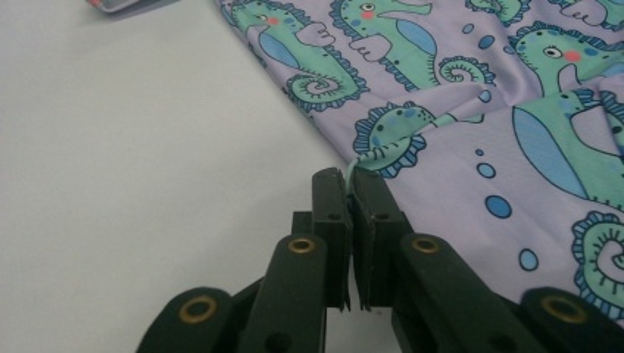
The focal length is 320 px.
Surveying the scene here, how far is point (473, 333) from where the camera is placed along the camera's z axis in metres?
0.048

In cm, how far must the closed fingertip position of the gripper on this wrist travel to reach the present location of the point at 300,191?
3.2

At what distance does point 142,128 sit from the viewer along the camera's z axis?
0.171 m

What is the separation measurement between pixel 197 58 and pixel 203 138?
0.222 ft

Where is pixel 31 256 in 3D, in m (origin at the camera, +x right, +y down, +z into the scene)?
(-0.120, 0.034, 0.135)

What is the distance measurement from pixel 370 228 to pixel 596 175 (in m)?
0.092

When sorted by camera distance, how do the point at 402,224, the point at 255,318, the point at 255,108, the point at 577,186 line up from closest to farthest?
the point at 255,318 → the point at 402,224 → the point at 577,186 → the point at 255,108

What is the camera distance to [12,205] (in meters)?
0.151

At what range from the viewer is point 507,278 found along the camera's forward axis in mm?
92

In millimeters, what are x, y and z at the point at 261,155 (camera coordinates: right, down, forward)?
(-25, -10, 154)

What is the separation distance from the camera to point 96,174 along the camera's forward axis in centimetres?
15.6

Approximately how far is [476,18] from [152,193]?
20.7cm

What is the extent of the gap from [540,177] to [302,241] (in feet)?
0.304

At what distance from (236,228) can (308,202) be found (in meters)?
0.032

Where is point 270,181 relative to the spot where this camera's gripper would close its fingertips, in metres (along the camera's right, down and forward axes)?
(-0.029, -0.005, 0.032)

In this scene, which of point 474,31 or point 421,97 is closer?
point 421,97

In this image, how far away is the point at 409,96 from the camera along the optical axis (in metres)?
0.161

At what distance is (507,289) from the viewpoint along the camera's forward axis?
9.0 cm

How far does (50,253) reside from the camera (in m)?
0.135

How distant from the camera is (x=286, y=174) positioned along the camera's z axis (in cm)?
14.7

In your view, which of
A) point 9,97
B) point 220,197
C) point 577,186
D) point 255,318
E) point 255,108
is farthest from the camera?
point 9,97

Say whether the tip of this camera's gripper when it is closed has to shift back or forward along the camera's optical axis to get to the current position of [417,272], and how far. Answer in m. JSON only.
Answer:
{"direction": "back", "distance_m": 0.051}

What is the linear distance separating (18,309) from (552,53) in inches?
10.85

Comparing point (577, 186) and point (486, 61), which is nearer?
point (577, 186)

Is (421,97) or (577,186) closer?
(577,186)

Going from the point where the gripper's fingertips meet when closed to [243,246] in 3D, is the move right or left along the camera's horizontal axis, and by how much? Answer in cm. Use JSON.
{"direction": "left", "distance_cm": 3.8}

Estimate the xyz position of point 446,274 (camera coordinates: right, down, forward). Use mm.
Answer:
(26, 19, 61)
